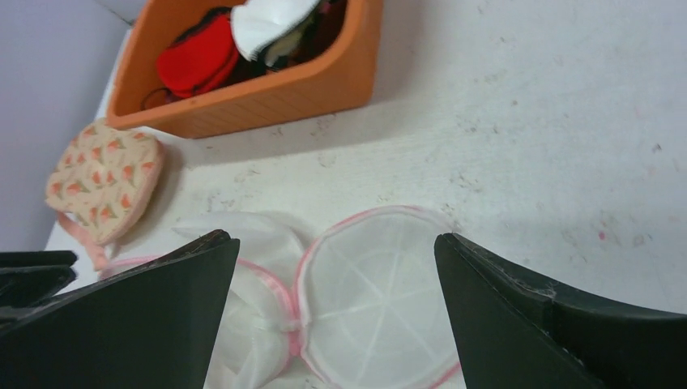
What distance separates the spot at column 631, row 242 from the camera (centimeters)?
23.8 centimetres
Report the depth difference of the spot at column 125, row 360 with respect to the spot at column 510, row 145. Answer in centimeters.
-22.6 centimetres
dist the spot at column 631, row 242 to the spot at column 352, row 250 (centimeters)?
20.5 centimetres
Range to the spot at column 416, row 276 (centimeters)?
30.0 centimetres
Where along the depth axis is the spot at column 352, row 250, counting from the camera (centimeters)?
31.5 centimetres
